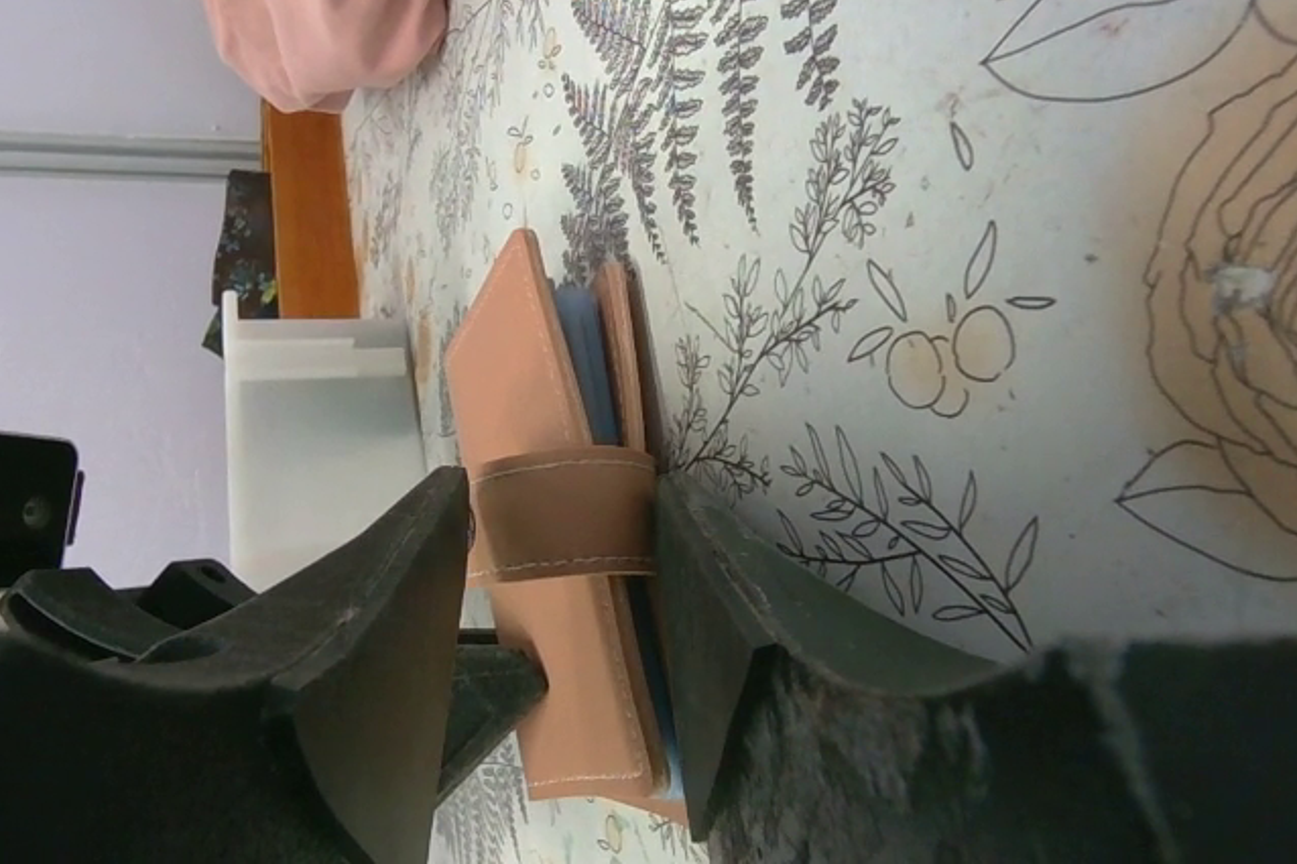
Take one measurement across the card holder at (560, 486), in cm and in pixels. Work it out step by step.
Real size ~ 10.7 cm
Edge pixels: (532, 235), (590, 795)
Size in pixels = sqrt((590 - 532)**2 + (795 - 235)**2) = 563 px
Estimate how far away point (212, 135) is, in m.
0.840
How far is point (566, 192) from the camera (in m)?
0.207
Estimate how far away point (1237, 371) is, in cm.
6.9
